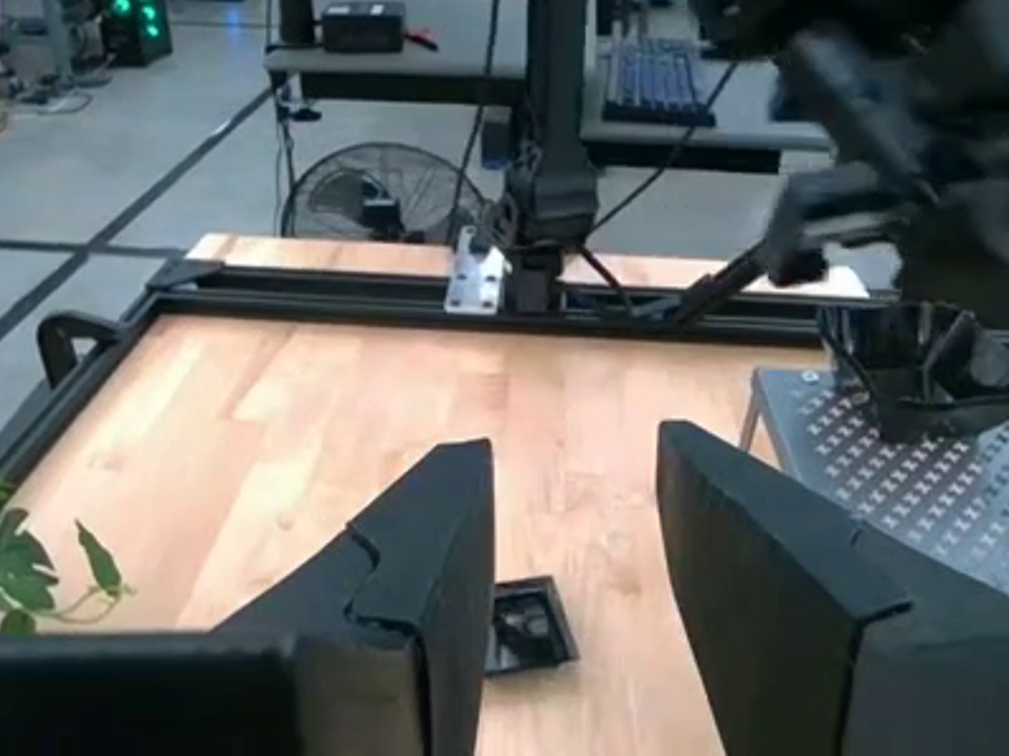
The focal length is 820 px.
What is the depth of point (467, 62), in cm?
116.7
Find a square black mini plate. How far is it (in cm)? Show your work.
Pixel: (531, 640)
Edges: (517, 582), (532, 667)
Apparent size = sqrt((532 - 517)**2 + (667 - 582)**2) = 86 px
Actual size ~ 5.4 cm
Distance from the camera = focal length * actual size / apparent size = 820 * 5.4 / 86 = 51.5 cm
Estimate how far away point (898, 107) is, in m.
0.357
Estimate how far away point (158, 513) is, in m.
0.573
